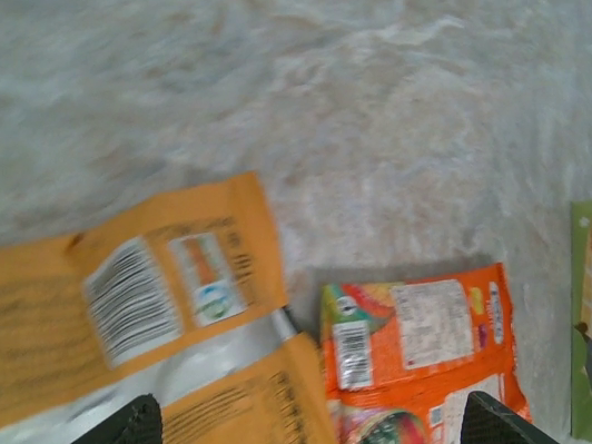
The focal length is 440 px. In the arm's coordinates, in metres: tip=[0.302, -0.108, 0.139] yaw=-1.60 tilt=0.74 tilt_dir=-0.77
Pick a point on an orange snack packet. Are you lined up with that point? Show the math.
Orange snack packet: pixel (410, 346)
Going straight down, the gripper lands at: (195, 360)
Offset right in the image ≈ 0.131 m
Offset up in the image ≈ -0.007 m, after correcting for the viewing angle (in raw pixels, the point is above the landing spot)
Image right, in the arm's axes = (cos(yaw), sin(yaw)) = (cos(-1.60), sin(-1.60)) = (-0.029, -1.000)
Image up, in the arm's axes = (-sin(yaw), cos(yaw)) = (1.000, -0.029)
Move = offset right * image right + offset up * image up = 0.131 * (-0.029, -1.000) + (-0.007) * (1.000, -0.029) = (-0.011, -0.131) m
Goal = tip + move = (0.302, -0.108) + (-0.011, -0.131) = (0.291, -0.239) m
Distance to move = sqrt((-0.011)^2 + (-0.131)^2) = 0.131 m
Lined up (within 0.02 m)? 0.131 >= 0.02, so no
